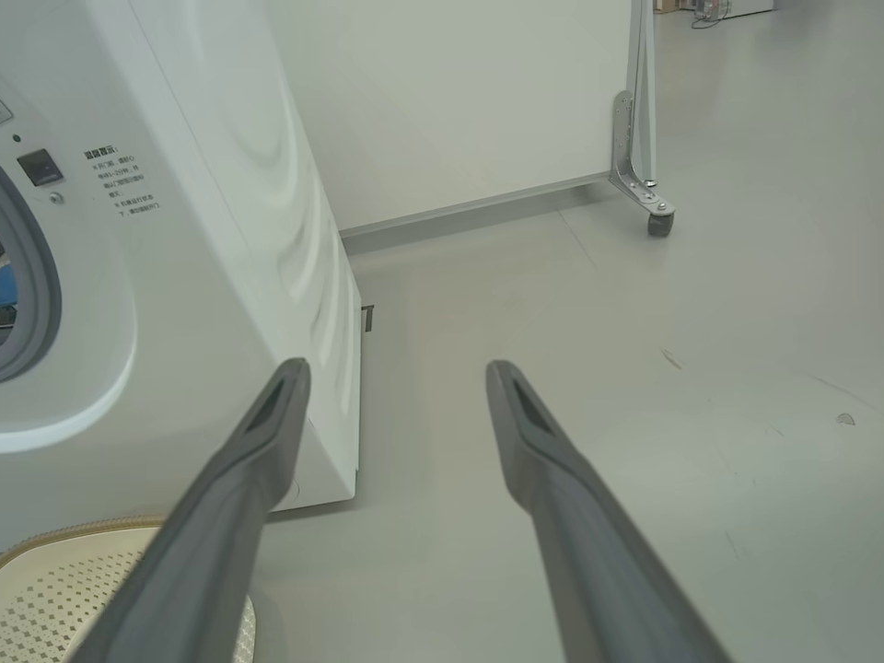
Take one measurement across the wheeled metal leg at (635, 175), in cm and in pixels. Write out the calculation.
Real span ≈ 24.9 cm
Edges: (614, 115), (657, 236)
Span in the image = √((657 - 614)² + (236 - 115)²) = 128 px
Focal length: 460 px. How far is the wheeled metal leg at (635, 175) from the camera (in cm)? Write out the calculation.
Depth = focal length × real span / span in the image = 460 × 24.9 / 128 = 89.5 cm
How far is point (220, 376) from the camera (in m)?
0.412
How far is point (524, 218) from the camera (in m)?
1.043
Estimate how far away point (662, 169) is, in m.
1.065
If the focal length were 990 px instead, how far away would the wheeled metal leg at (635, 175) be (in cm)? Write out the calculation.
Depth = focal length × real span / span in the image = 990 × 24.9 / 128 = 192.6 cm
